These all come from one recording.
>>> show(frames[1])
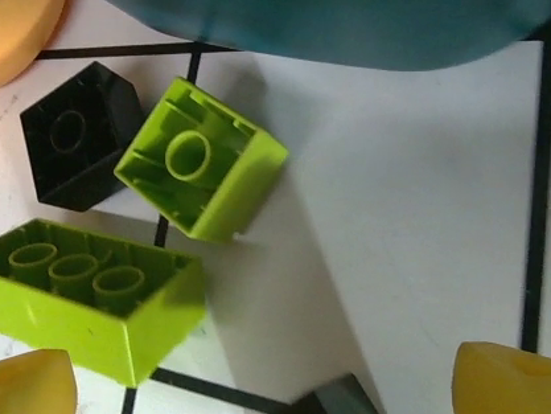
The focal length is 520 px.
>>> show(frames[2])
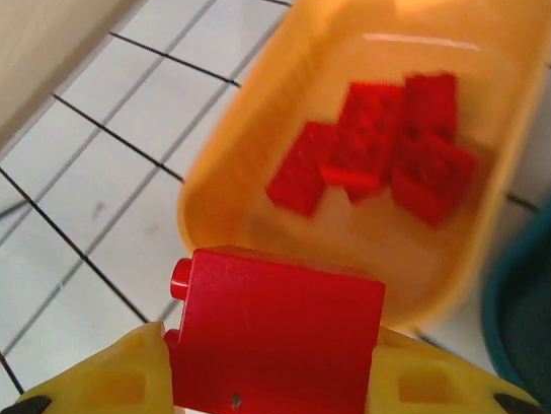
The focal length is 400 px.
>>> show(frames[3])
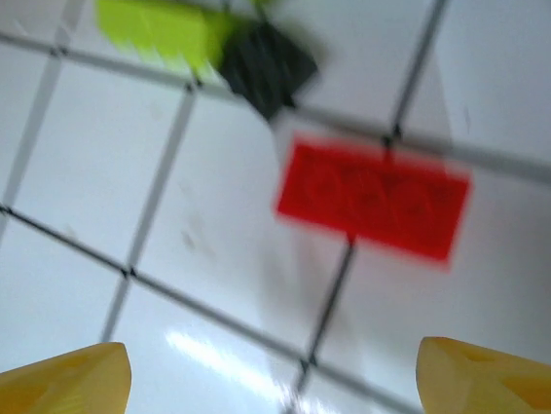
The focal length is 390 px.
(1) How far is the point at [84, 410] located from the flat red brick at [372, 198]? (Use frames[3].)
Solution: Roughly 10.8 centimetres in a straight line.
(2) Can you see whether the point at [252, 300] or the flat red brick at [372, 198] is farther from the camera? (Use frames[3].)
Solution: That's the point at [252, 300].
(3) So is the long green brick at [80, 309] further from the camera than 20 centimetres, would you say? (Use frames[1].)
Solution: Nope
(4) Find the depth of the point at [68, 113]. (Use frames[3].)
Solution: The point at [68, 113] sits about 21.8 centimetres away.
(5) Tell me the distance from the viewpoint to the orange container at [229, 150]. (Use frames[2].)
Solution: About 26.1 centimetres.
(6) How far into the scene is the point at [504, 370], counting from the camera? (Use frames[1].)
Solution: The depth is 8.0 centimetres.
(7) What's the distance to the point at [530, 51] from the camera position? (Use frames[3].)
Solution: I'd say 14.8 centimetres.
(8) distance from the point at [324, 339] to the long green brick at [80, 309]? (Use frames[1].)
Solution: approx 5.9 centimetres
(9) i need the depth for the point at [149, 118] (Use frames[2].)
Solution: Roughly 37.7 centimetres from the viewpoint.
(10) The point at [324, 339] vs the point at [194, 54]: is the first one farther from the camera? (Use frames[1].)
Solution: Nope
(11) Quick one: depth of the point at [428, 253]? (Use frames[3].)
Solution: 13.1 centimetres, roughly.
